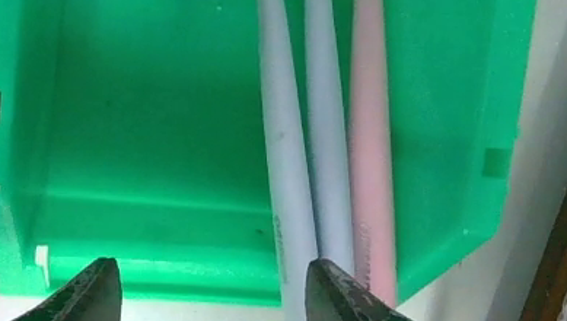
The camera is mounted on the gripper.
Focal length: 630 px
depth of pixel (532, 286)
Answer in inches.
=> That's 8.8 in.
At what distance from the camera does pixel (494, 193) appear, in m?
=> It's roughly 0.150 m from the lens.
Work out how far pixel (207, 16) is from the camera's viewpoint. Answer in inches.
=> Looks like 8.0 in.
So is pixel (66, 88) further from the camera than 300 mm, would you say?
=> No
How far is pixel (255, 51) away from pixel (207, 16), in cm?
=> Roughly 1.9 cm.
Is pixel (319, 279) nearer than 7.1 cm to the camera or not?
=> No
